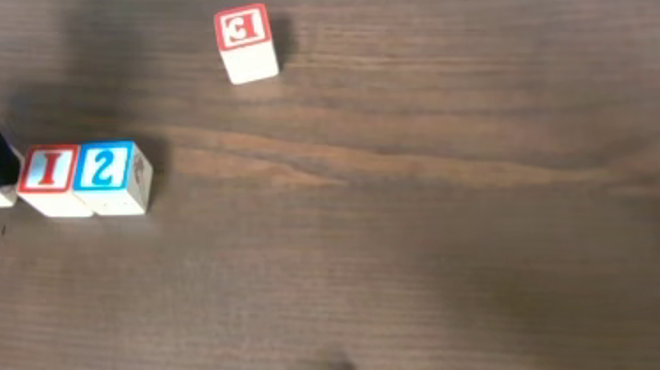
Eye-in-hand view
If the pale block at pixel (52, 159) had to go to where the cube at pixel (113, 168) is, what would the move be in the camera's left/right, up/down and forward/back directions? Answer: right: 0.035 metres, down: 0.005 metres, back: 0.005 metres
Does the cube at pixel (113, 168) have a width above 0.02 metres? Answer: yes
